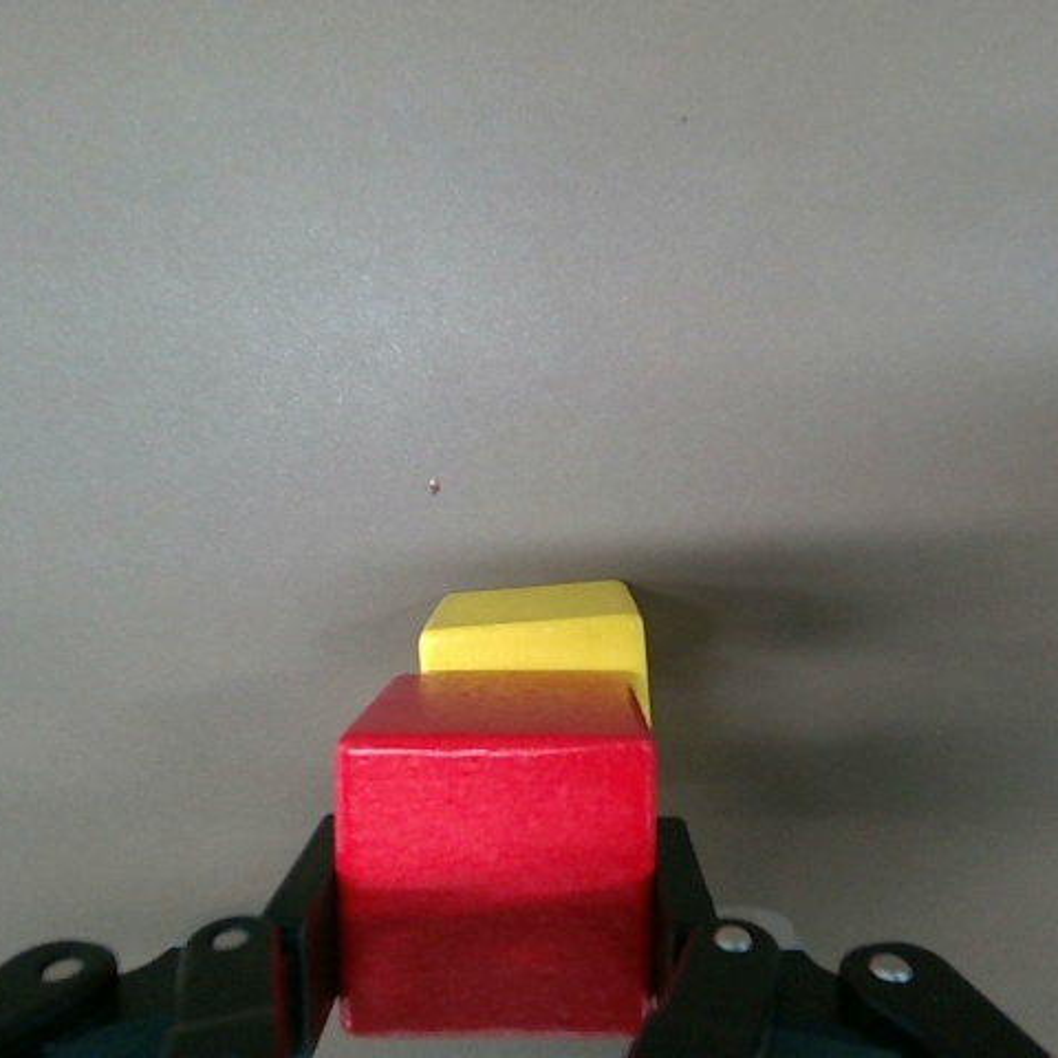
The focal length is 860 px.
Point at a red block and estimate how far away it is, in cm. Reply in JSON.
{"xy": [497, 792], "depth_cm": 13.2}
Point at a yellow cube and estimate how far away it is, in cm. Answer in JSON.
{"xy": [556, 627], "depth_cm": 18.3}
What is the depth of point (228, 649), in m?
0.23
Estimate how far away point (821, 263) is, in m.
0.22
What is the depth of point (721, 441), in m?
0.23
